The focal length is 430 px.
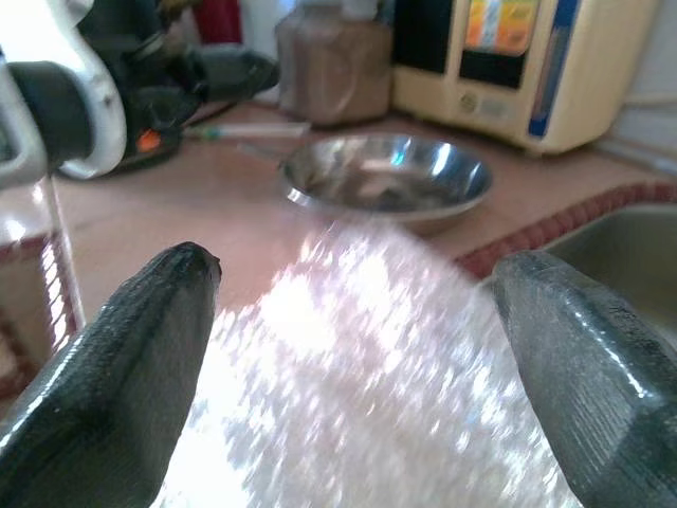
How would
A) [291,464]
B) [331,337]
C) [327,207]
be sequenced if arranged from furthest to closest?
[327,207], [331,337], [291,464]

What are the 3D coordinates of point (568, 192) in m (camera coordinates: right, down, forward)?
(0.202, -0.047, 0.363)

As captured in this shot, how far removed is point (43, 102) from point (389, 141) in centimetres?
26.3

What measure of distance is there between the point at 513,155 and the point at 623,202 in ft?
0.364

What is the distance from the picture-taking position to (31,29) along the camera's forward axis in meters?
0.199

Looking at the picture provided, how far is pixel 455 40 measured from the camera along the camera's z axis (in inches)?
16.58

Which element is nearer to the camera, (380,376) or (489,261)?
(380,376)

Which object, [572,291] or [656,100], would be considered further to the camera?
[656,100]

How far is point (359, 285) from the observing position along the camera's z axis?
189 mm

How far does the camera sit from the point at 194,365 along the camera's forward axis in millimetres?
81

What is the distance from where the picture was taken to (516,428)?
127mm

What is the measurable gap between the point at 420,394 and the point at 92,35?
22.8 cm

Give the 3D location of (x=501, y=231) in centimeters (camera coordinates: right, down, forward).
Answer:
(12.3, -1.2, 31.0)

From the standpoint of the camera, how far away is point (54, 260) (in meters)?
0.290

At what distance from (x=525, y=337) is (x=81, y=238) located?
0.320 meters

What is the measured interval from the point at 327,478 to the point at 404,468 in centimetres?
2.4

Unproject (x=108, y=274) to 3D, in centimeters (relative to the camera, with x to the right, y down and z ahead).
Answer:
(-14.7, 1.8, 27.3)

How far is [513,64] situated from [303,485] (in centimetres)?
38.7

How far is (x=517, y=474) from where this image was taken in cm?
11.9

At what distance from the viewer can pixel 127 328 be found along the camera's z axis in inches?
2.50

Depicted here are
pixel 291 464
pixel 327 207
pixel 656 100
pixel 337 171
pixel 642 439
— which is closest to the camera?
pixel 642 439

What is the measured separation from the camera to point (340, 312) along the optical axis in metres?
0.181

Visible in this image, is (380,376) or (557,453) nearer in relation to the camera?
(557,453)
